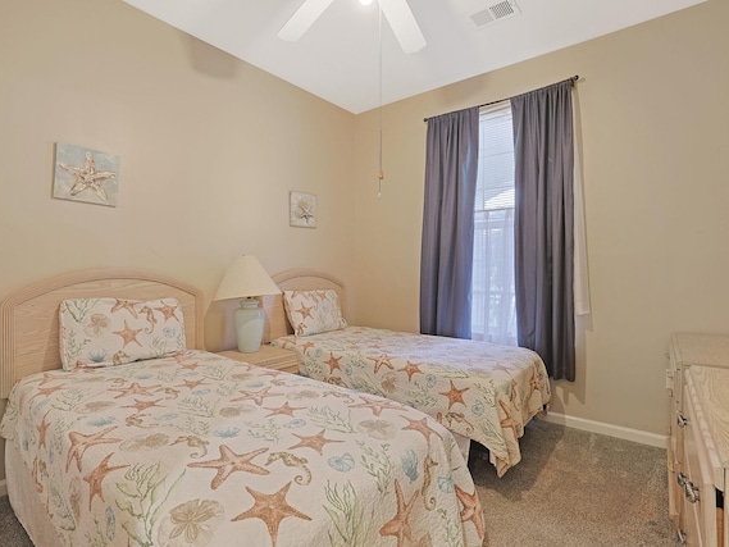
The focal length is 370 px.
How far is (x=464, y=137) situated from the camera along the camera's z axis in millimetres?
3173

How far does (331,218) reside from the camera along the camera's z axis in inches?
147

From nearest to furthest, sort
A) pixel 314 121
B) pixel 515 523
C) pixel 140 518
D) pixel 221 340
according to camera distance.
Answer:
1. pixel 140 518
2. pixel 515 523
3. pixel 221 340
4. pixel 314 121

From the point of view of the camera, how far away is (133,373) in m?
1.84

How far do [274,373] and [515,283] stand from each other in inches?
76.9

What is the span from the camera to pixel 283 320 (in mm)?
3209

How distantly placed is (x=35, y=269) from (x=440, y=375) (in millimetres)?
2234

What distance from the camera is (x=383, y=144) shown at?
3742mm

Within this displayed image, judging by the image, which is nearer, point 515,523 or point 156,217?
point 515,523

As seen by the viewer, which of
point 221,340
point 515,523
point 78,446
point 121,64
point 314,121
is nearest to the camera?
point 78,446

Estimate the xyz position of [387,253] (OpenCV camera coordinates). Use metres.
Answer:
(0.23, -0.20, 3.73)

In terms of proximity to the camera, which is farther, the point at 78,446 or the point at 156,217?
the point at 156,217

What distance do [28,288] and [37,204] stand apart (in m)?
0.45

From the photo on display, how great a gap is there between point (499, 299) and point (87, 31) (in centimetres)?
325

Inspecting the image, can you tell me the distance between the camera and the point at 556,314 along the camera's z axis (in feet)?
8.80

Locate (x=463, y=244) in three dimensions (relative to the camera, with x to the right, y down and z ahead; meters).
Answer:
(0.83, -0.25, 3.15)

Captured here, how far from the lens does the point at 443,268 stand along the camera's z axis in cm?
322

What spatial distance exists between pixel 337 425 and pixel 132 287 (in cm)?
175

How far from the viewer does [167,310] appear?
2304 millimetres

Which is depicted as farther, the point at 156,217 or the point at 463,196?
the point at 463,196

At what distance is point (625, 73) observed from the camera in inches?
99.9

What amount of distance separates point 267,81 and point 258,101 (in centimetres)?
22

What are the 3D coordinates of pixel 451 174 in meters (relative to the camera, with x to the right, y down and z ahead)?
(0.75, -0.85, 3.23)
